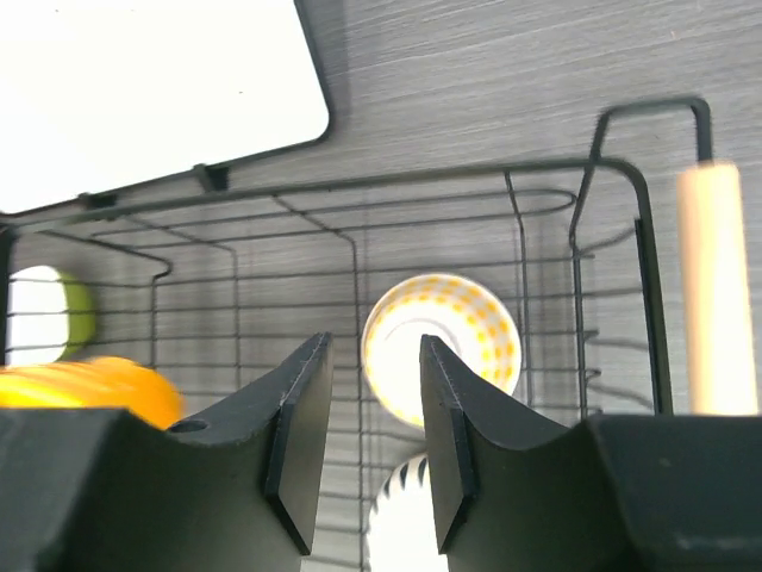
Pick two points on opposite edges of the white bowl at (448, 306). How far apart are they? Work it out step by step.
Physical size ~ 11.1 cm
Edge pixels: (365, 372), (509, 317)
Apparent size = sqrt((509 - 365)**2 + (372 - 317)**2) = 154 px
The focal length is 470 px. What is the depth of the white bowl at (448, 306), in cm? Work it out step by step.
Distance = focal length * physical size / apparent size = 470 * 11.1 / 154 = 33.9 cm
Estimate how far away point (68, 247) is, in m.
0.52
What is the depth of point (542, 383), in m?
0.35
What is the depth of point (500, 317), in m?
0.33
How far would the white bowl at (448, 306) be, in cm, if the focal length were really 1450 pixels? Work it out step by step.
Distance = focal length * physical size / apparent size = 1450 * 11.1 / 154 = 104.5 cm
